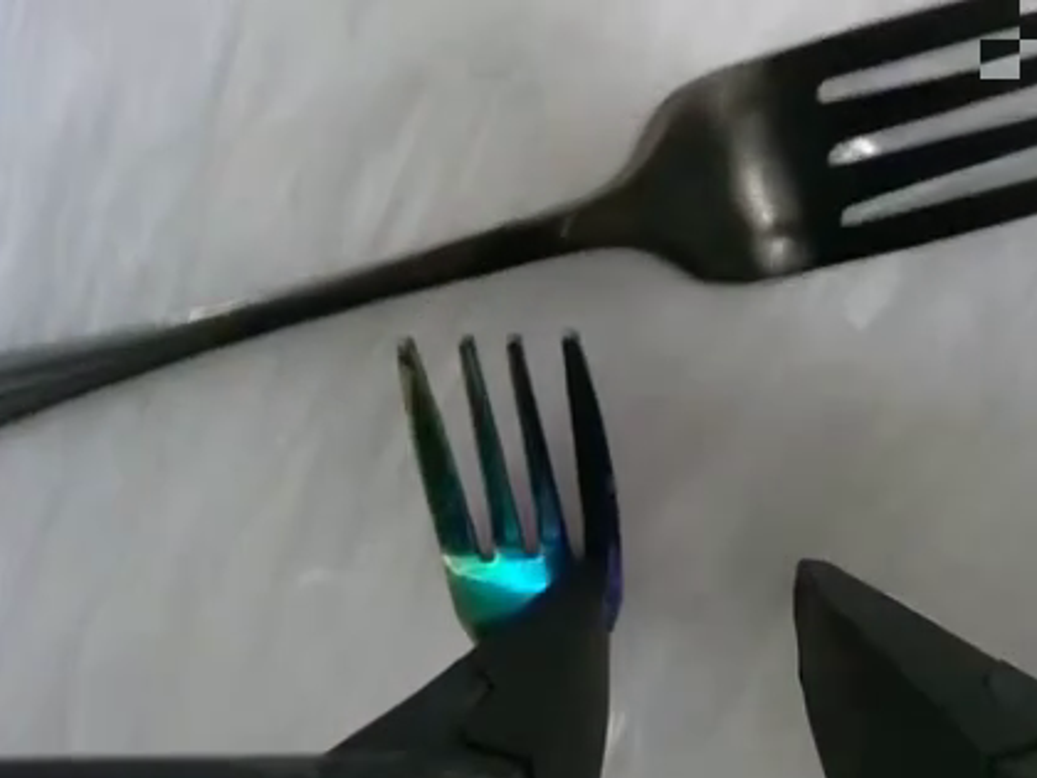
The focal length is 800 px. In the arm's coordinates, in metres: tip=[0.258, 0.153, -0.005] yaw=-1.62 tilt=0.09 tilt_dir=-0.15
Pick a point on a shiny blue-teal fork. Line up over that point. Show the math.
Shiny blue-teal fork: pixel (507, 569)
Going straight down, the gripper lands at: (705, 590)
Error right in the picture: about -0.026 m
Error up in the picture: about 0.006 m
Picture right, in the arm's axes = (cos(yaw), sin(yaw)) = (cos(-1.62), sin(-1.62)) = (-0.049, -0.999)
Picture up, in the arm's axes = (-sin(yaw), cos(yaw)) = (0.999, -0.049)
Move = error right * picture right + error up * picture up = -0.026 * (-0.049, -0.999) + 0.006 * (0.999, -0.049) = (0.007, 0.026) m
New position = tip + move = (0.258, 0.153) + (0.007, 0.026) = (0.265, 0.179) m
Length of the move = sqrt(0.007^2 + 0.026^2) = 0.027 m
Already lined up (within 0.02 m)? 0.027 >= 0.02, so no
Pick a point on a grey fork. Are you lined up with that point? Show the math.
Grey fork: pixel (732, 196)
Going straight down, the gripper lands at: (705, 590)
Error right in the picture: about 0.002 m
Error up in the picture: about 0.052 m
Picture right, in the arm's axes = (cos(yaw), sin(yaw)) = (cos(-1.62), sin(-1.62)) = (-0.049, -0.999)
Picture up, in the arm's axes = (-sin(yaw), cos(yaw)) = (0.999, -0.049)
Move = error right * picture right + error up * picture up = 0.002 * (-0.049, -0.999) + 0.052 * (0.999, -0.049) = (0.052, -0.005) m
New position = tip + move = (0.258, 0.153) + (0.052, -0.005) = (0.310, 0.148) m
Length of the move = sqrt(0.052^2 + (-0.005)^2) = 0.052 m
Lined up (within 0.02 m)? 0.052 >= 0.02, so no
